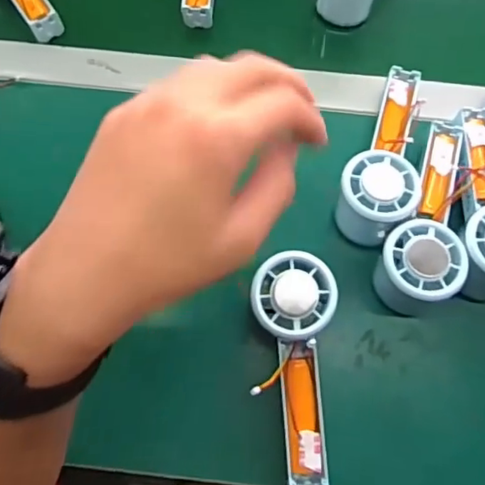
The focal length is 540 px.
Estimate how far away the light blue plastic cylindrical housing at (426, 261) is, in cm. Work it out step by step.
Edges: (416, 218), (416, 316)
Actual size ≈ 7.2 cm
Apparent size = 316 - 218 = 98 px
Distance from the camera = focal length · actual size / apparent size = 540 · 7.2 / 98 = 39.7 cm
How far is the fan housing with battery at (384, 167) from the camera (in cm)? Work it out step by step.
Edges: (402, 69), (369, 248)
Actual size ≈ 14.6 cm
Apparent size = √((402 - 369)² + (248 - 69)²) = 182 px
Distance from the camera = focal length · actual size / apparent size = 540 · 14.6 / 182 = 43.3 cm
